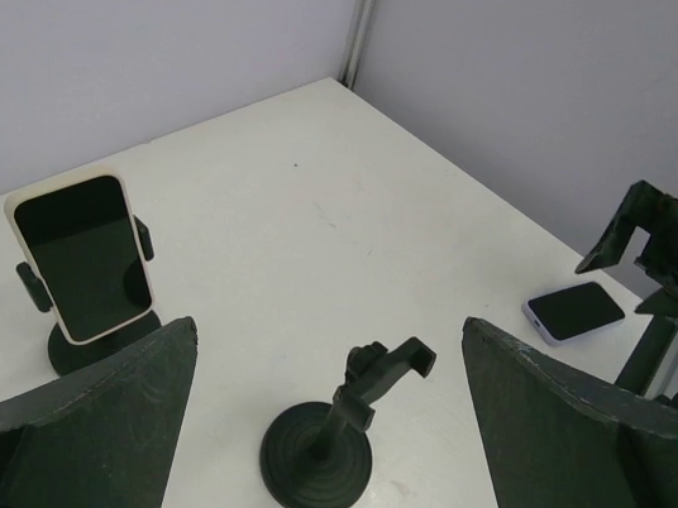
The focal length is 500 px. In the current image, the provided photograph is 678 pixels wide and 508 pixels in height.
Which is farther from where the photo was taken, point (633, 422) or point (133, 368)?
point (133, 368)

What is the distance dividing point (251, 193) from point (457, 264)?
31.3 centimetres

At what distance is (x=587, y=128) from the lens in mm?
756

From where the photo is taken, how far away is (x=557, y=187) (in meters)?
0.829

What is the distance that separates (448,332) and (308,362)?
189 mm

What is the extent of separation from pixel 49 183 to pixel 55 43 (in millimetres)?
337

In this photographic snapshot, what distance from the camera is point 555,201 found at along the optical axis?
840mm

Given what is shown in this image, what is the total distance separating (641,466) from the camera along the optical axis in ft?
0.207

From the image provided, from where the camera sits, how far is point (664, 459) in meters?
0.059

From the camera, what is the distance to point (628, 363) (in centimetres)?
66.6

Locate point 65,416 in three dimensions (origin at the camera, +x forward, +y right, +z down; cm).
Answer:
(7.8, -4.4, 2.6)

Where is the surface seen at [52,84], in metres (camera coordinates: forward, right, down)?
(0.586, -0.339, -0.201)

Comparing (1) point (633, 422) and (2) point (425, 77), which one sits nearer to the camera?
(1) point (633, 422)

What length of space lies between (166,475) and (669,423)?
111mm

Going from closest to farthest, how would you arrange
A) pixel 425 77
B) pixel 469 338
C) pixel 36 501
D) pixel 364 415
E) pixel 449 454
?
pixel 36 501 → pixel 469 338 → pixel 364 415 → pixel 449 454 → pixel 425 77

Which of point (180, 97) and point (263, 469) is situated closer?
point (263, 469)

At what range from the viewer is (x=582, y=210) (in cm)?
81.7

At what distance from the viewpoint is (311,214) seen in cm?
71.8

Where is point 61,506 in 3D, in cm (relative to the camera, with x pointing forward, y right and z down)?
(7.6, -4.4, 4.0)

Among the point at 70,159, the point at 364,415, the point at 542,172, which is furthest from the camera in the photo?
the point at 542,172

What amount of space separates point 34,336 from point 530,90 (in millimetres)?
762

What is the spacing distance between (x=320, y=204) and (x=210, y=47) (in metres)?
0.277

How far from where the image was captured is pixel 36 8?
52.5 cm
